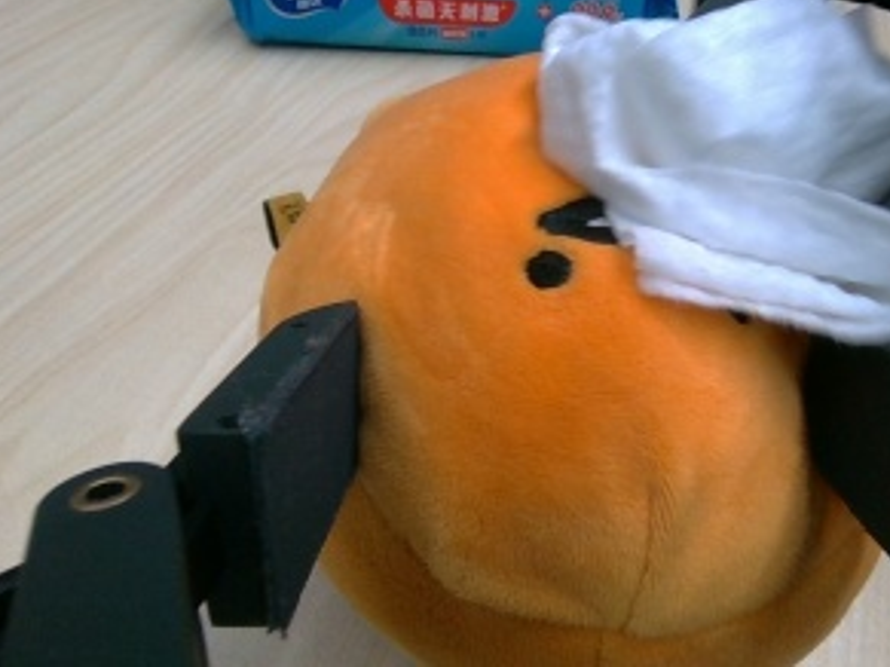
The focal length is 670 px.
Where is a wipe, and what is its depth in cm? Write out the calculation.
Position in the image: (738, 126)
Edge pixels: (747, 311), (752, 2)
Size in the image = sqrt((752 - 747)**2 + (311 - 2)**2) = 309 px
Real size ~ 4.1 cm
Depth = focal length * real size / size in the image = 670 * 4.1 / 309 = 8.9 cm
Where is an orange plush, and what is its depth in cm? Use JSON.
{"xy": [591, 521], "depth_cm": 8.2}
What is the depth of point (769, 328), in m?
0.083
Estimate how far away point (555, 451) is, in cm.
8.4
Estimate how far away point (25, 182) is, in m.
0.233
